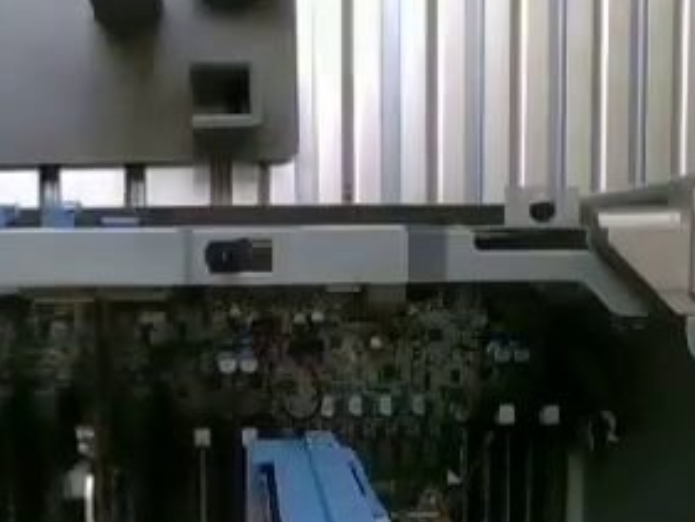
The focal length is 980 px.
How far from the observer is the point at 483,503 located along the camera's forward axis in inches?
17.56

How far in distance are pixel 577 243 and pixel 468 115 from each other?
167 millimetres

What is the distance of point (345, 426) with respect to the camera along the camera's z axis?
1.425 feet

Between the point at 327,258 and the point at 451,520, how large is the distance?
0.203 metres

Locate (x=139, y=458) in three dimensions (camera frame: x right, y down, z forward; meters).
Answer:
(-0.091, 0.087, 0.419)

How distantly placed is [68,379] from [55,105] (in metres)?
0.123

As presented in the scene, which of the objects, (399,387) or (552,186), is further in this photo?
(552,186)

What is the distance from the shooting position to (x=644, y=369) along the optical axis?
1.252ft

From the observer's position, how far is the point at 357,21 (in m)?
0.465

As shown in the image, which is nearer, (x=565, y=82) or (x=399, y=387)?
(x=399, y=387)

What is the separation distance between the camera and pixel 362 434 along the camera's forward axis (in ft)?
1.431

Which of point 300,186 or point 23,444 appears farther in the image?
point 300,186

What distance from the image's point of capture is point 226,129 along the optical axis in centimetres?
42.3

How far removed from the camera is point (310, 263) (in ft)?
0.940

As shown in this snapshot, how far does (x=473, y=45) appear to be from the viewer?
476 millimetres

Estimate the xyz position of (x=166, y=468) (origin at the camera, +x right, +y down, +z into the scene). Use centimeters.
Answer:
(-8.0, 9.1, 42.0)

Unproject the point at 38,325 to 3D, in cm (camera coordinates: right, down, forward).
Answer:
(-13.4, 2.8, 41.5)

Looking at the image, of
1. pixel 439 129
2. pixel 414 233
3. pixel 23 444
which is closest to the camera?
pixel 414 233

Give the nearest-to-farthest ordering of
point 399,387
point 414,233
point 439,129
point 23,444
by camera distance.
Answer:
point 414,233 < point 23,444 < point 399,387 < point 439,129

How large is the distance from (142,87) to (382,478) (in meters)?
0.207

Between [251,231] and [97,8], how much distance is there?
185 mm

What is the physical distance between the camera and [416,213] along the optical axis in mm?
456

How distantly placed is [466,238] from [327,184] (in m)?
0.161
